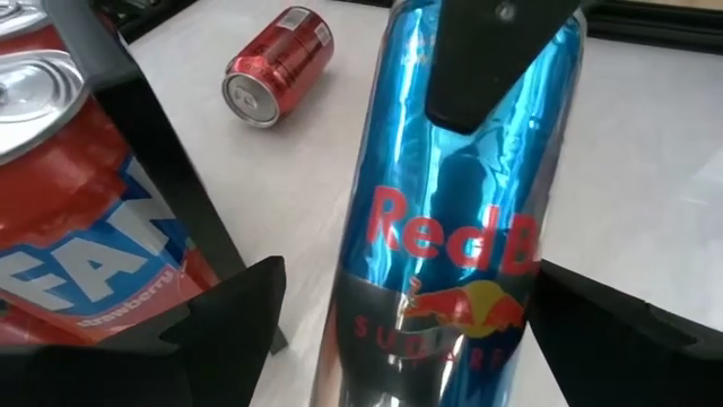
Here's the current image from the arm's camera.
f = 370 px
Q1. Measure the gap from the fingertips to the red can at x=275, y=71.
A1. The fingertips are 253 millimeters from the red can at x=275, y=71.

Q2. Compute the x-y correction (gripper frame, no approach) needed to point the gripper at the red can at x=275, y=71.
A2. To line the gripper up with the red can at x=275, y=71 in its own frame, it should move 87 millimeters to the left and 58 millimeters up.

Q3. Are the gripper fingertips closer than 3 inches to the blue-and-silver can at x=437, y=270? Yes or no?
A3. yes

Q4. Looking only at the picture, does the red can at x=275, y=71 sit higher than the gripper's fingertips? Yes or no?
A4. Yes.

